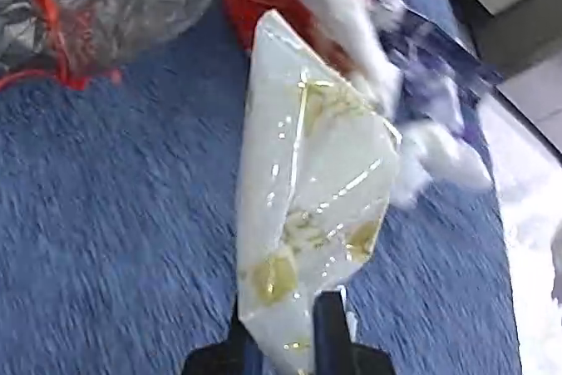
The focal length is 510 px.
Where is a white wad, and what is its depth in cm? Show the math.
Location: (317, 150)
Opposite edges: (236, 197), (384, 213)
Span in the image = √((384 - 236)² + (213 - 197)²) = 149 px
Physical span ≈ 3.5 cm
Depth = focal length · physical span / span in the image = 510 · 3.5 / 149 = 12.0 cm
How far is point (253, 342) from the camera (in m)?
0.093
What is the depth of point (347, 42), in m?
0.220
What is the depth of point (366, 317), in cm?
23.0
